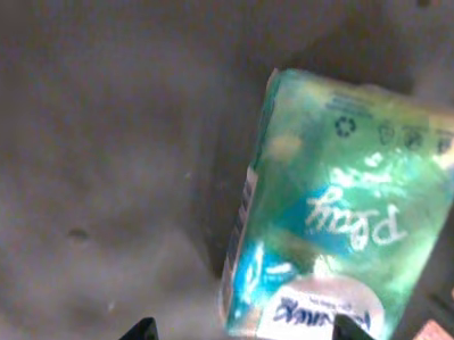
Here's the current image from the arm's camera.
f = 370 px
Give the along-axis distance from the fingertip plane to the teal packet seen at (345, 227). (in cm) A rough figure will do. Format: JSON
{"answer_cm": 1}

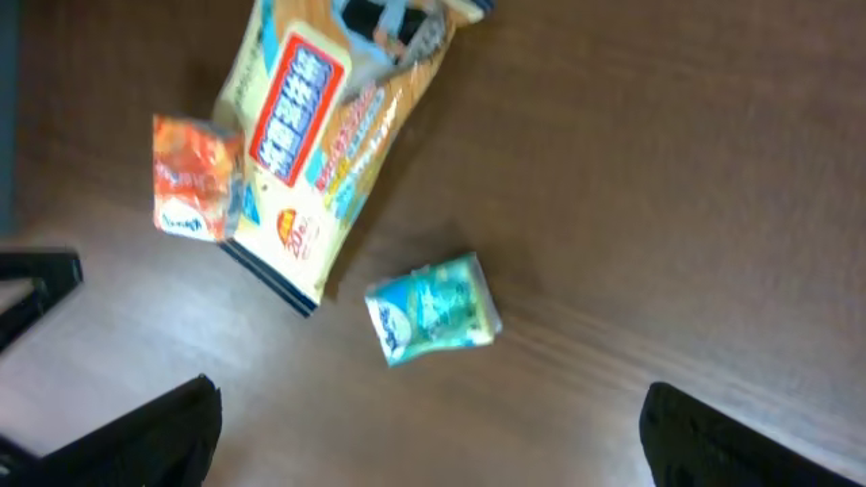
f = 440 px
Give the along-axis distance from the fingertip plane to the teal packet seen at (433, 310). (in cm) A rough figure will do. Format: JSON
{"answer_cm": 15}

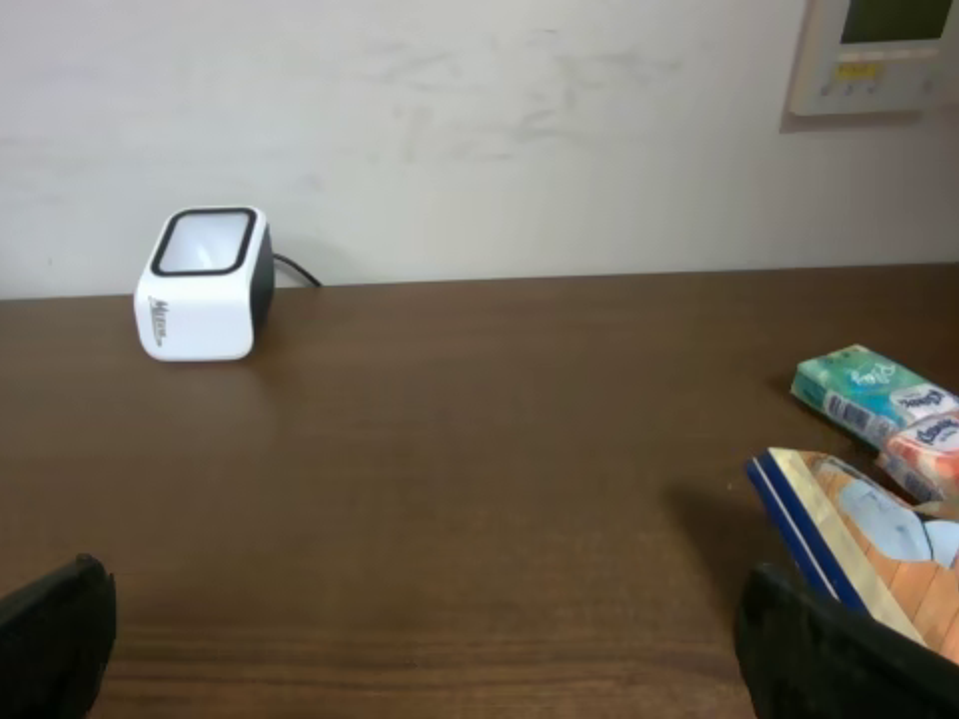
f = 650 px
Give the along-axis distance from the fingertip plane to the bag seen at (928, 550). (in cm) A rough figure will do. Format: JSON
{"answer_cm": 10}

